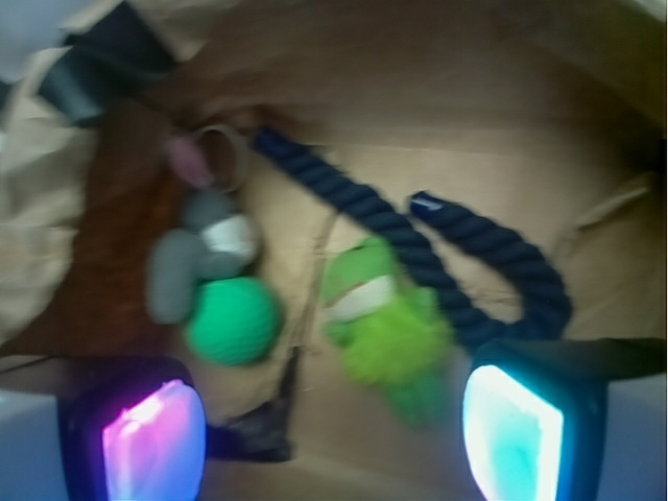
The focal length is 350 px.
Side to side, the width of the green ball is about 37 millimetres.
As far as I can tell, the green ball is 144 millimetres from the camera.
